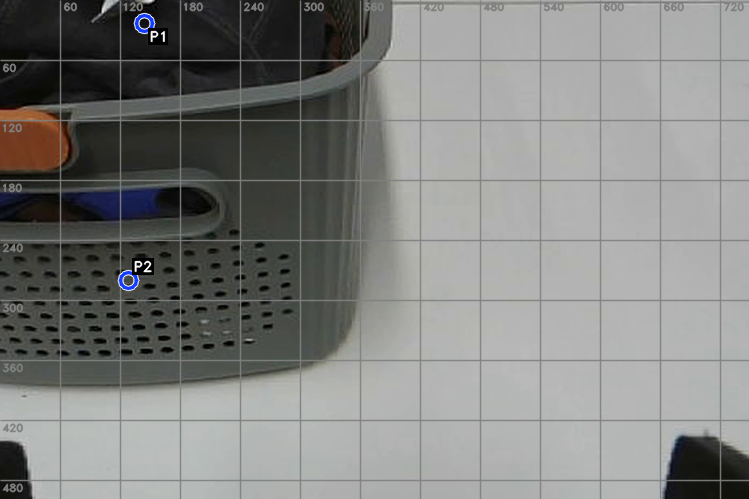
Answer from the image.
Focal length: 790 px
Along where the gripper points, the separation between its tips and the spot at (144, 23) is 15.0 inches.
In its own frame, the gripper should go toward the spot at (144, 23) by 4.4 inches to the left and 2.0 inches up.
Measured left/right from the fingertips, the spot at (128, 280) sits 3.8 inches to the left.
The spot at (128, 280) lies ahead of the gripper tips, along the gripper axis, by 9.4 inches.
